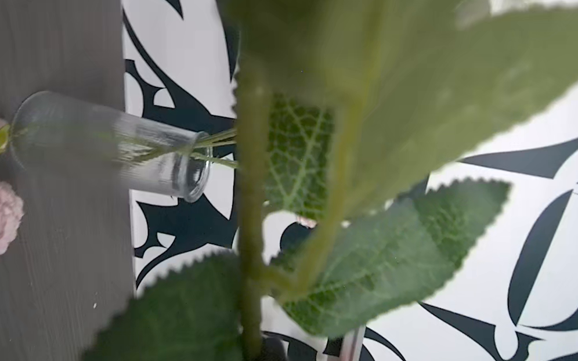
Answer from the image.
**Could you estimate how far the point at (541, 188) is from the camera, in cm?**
55.3 centimeters

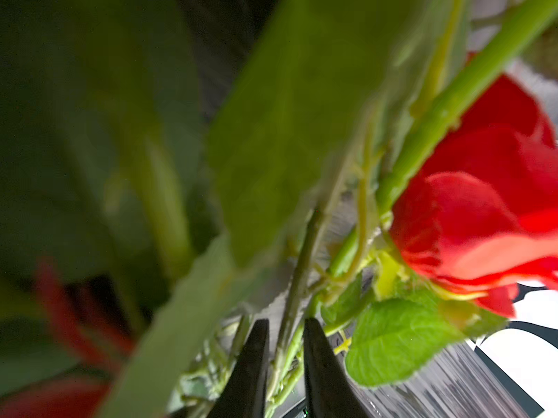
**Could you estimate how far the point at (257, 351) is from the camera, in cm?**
7.5 centimeters

